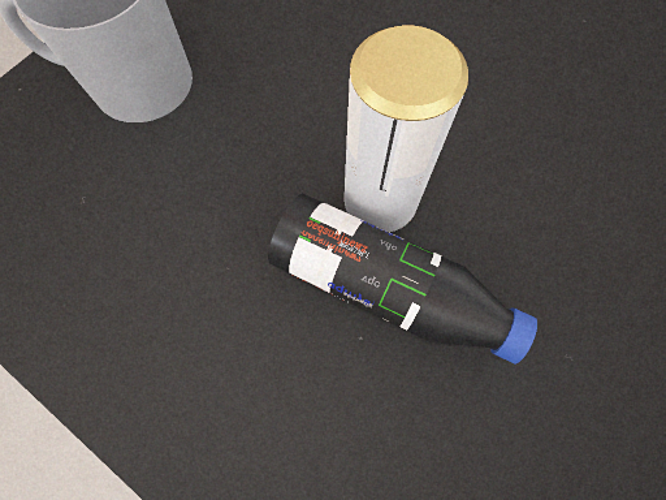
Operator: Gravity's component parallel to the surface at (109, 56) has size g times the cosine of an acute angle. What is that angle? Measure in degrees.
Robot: ~2°
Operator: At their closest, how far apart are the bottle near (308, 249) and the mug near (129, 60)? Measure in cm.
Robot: ~14 cm
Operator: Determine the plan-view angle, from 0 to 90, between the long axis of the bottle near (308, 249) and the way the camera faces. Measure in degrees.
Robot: ~63°
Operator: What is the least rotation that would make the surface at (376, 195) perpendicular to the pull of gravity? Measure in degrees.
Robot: ~90°
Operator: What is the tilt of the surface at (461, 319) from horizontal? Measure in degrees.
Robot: ~36°
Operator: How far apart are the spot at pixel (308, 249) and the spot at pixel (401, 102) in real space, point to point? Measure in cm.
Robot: ~10 cm
